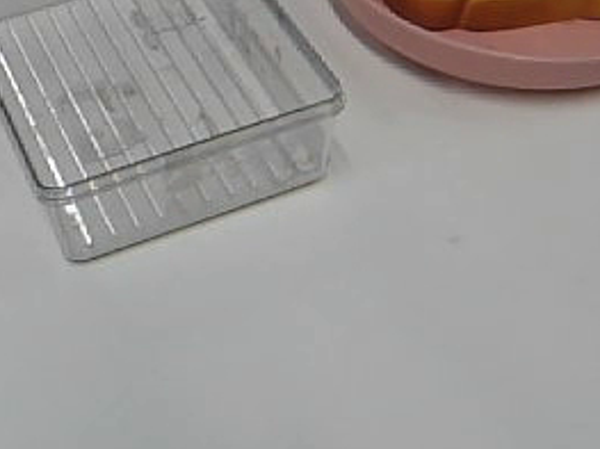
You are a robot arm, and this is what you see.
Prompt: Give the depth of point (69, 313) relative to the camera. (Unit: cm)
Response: About 44.6 centimeters from the camera.

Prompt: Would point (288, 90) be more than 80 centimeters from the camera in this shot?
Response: no

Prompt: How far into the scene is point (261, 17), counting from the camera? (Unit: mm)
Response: Depth: 517 millimeters.

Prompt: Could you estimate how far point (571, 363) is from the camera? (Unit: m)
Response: Somewhere near 0.433 meters.

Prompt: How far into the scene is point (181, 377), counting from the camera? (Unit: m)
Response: Looks like 0.425 meters.

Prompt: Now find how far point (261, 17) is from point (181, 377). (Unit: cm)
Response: I'd say 18.0 centimeters.

